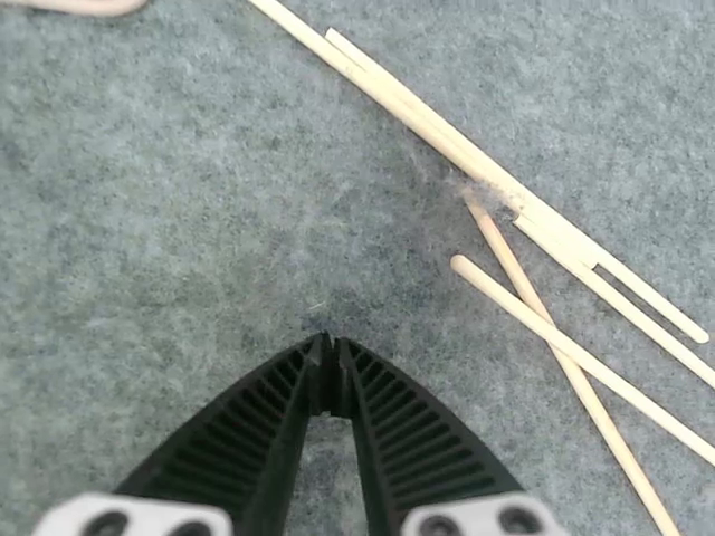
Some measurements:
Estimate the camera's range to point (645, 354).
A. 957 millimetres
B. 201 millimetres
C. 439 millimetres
B
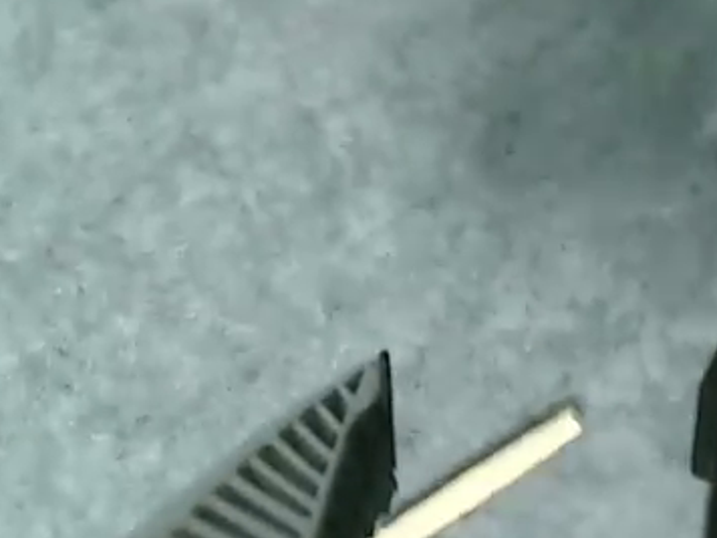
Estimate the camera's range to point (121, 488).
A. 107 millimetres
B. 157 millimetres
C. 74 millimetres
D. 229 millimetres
D
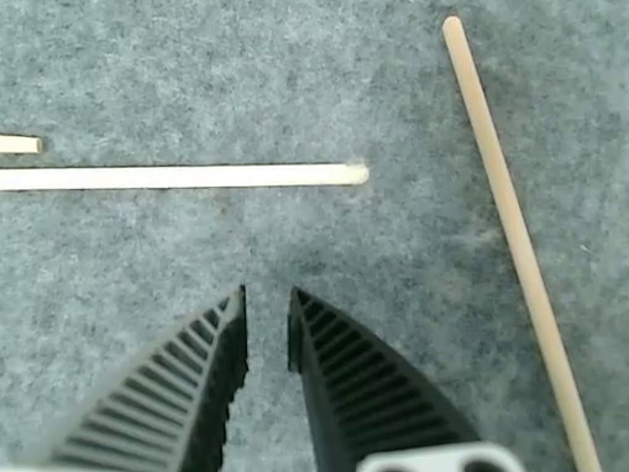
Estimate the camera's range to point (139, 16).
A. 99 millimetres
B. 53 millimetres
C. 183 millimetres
C
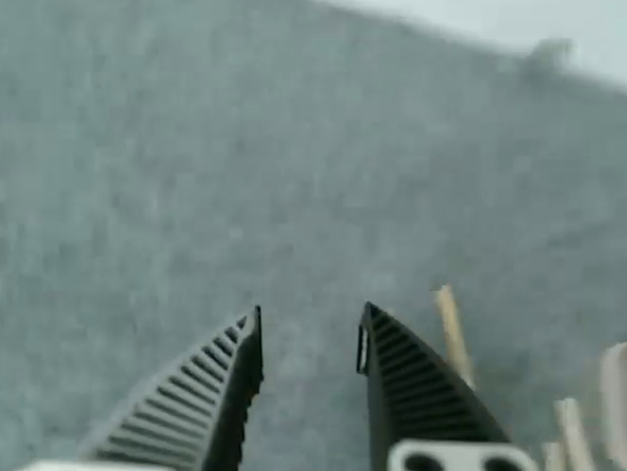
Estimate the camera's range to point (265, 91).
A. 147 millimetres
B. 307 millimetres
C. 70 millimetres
B
